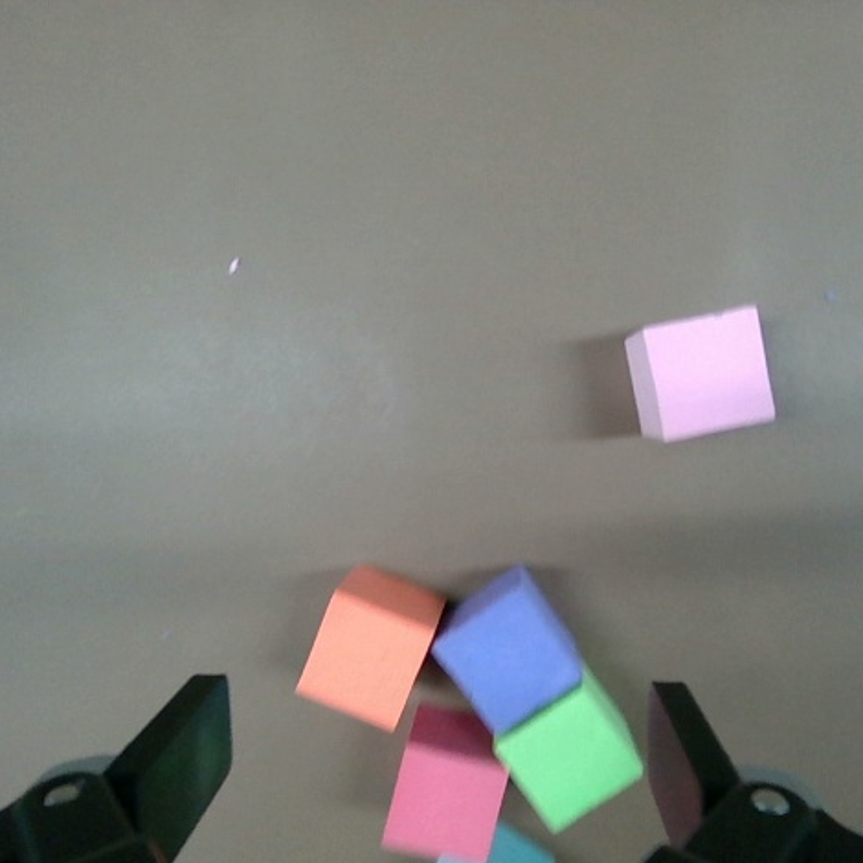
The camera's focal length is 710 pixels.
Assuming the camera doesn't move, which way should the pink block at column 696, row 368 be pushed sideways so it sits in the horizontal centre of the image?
Left.
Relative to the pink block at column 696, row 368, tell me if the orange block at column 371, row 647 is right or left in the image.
Left.
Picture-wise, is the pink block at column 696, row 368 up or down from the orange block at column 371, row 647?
Up.
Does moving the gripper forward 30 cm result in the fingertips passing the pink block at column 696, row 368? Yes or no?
Yes.
